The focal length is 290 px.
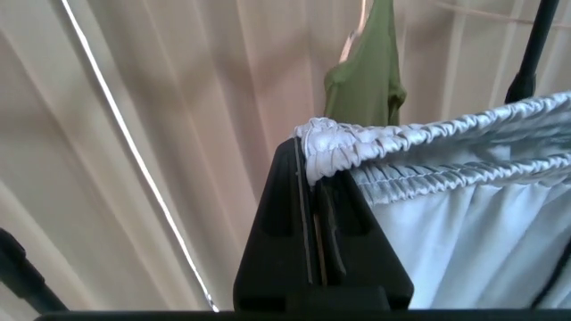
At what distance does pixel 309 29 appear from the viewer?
51.7 centimetres

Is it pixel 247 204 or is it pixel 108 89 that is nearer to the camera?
pixel 108 89

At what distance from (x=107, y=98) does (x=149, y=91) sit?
0.208 ft

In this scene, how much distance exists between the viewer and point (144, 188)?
549 millimetres

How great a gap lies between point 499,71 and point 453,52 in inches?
7.77

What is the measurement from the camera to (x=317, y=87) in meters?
0.581

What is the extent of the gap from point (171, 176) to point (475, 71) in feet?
2.453

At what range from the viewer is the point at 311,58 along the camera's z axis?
1.784ft

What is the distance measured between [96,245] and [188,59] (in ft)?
1.387

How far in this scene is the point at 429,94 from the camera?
69.5 centimetres

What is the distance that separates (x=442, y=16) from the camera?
59.8 cm

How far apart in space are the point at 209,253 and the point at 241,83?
0.405 meters

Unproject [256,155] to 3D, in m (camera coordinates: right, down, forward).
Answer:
(-0.053, -0.008, 0.600)

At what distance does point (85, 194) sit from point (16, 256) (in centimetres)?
23.7

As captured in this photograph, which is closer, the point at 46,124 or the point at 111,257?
the point at 46,124

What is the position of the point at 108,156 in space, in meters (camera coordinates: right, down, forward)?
(-0.299, -0.005, 0.498)

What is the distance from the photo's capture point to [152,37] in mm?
439

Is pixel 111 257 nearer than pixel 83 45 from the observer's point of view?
No

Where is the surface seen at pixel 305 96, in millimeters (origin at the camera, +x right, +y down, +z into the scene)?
(45, -124, 578)

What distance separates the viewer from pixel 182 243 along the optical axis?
64.2 cm

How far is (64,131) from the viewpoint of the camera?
0.459 metres
